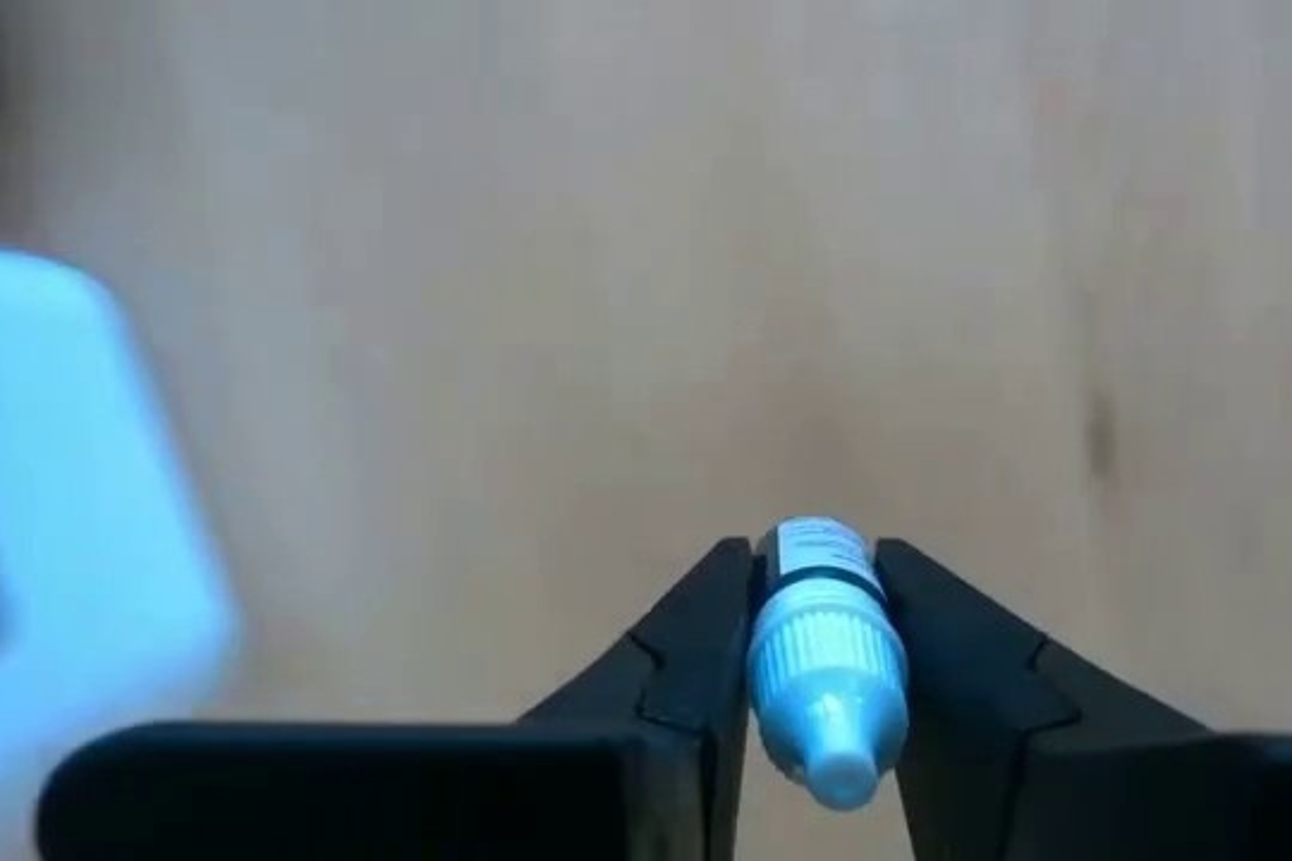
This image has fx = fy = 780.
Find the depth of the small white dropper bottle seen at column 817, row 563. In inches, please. Depth: 3.5 inches.
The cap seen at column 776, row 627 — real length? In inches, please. It measures roughly 0.9 inches.
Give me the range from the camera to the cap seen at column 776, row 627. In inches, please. The cap seen at column 776, row 627 sits about 3.1 inches away.
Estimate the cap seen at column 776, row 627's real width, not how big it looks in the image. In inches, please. Just about 0.6 inches.
